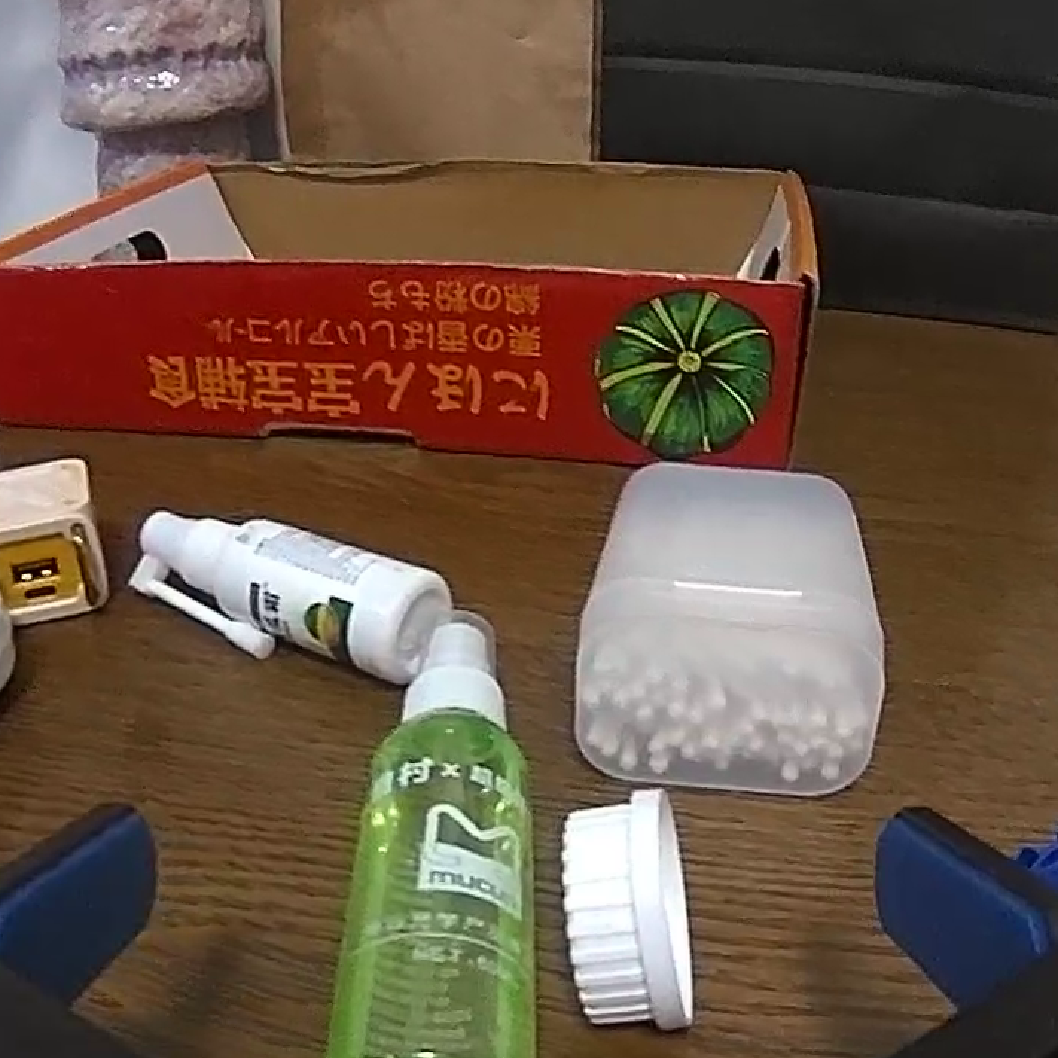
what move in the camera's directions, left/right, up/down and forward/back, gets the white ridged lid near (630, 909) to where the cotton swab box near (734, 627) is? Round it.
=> 3 cm to the right, then 4 cm up, then 6 cm forward
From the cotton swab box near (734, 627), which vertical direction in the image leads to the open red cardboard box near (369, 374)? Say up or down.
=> up
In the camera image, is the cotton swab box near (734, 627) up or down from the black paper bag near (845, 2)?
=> down
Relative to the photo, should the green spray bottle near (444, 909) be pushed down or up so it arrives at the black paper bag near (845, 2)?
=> up
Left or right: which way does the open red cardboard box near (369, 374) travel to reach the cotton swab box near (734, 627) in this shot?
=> right
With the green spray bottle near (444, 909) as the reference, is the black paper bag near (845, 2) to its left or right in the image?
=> right
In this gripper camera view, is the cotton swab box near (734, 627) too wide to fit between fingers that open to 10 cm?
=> no
